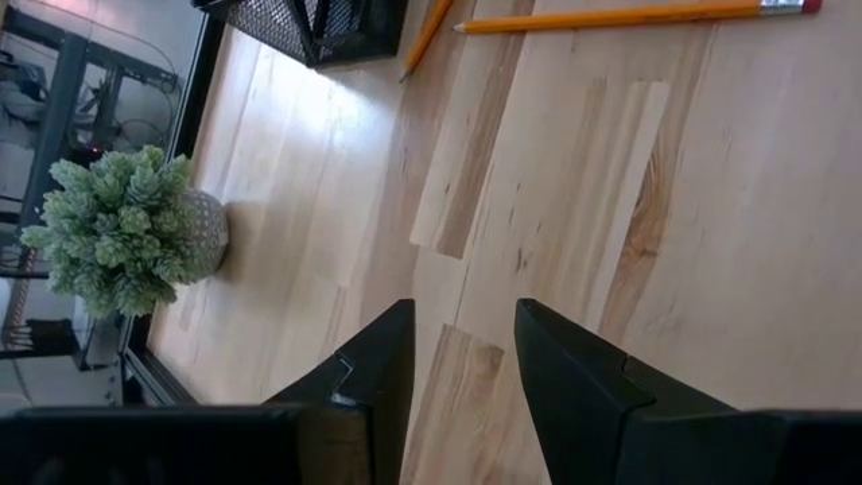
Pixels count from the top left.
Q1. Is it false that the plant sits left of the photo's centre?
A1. No

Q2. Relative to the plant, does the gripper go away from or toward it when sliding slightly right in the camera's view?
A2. Away from

